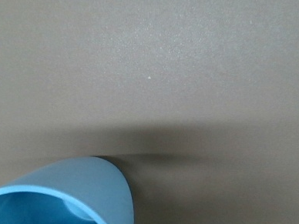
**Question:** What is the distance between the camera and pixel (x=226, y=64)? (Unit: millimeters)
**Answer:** about 206 mm

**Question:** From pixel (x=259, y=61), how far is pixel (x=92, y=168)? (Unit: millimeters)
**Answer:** about 130 mm

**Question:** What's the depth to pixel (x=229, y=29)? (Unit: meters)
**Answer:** about 0.203 m

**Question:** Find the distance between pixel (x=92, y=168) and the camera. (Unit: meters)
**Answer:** about 0.179 m

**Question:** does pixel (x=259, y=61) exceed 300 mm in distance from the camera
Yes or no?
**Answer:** no

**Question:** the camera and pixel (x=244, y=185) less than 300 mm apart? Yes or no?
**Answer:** yes

